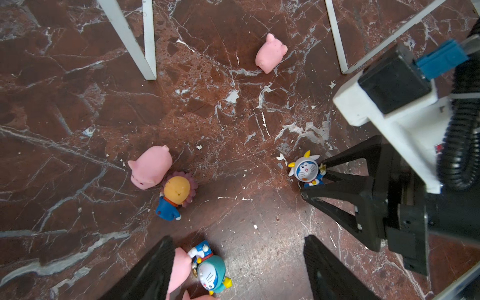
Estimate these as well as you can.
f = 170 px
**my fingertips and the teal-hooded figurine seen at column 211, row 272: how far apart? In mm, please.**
The fingertips are 98 millimetres from the teal-hooded figurine seen at column 211, row 272.

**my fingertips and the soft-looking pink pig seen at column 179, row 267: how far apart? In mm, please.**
The fingertips are 109 millimetres from the soft-looking pink pig seen at column 179, row 267.

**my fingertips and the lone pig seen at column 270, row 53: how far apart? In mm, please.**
The fingertips are 215 millimetres from the lone pig seen at column 270, row 53.

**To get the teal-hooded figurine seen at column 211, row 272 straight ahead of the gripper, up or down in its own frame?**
In the gripper's own frame, the vertical direction toward the teal-hooded figurine seen at column 211, row 272 is down.

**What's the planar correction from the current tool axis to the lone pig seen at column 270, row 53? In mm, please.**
The sideways and vertical offset from the gripper's axis to the lone pig seen at column 270, row 53 is 44 millimetres to the right and 94 millimetres up.

